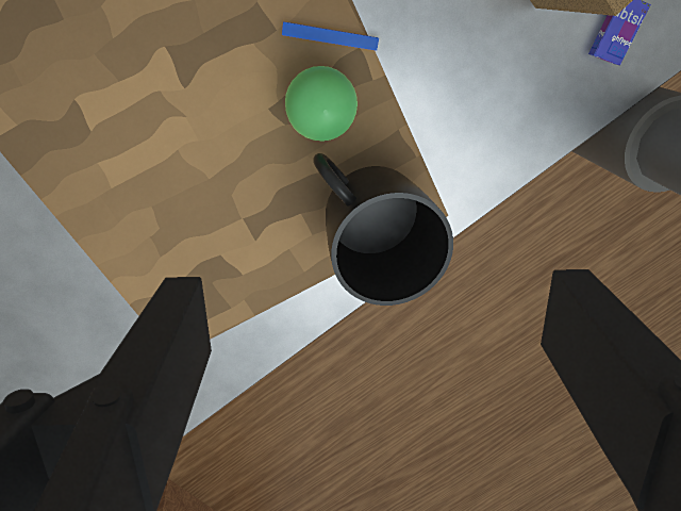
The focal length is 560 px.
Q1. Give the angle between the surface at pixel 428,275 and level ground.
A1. 89 deg.

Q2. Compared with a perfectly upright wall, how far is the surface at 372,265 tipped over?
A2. 5 deg.

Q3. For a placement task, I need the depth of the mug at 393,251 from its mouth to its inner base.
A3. 8 cm.

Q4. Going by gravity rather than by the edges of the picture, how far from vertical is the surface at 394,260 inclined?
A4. 5 deg.

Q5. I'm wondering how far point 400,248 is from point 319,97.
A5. 17 cm.

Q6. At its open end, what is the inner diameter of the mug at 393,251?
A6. 9 cm.

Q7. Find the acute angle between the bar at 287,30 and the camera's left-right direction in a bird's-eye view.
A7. 9 deg.

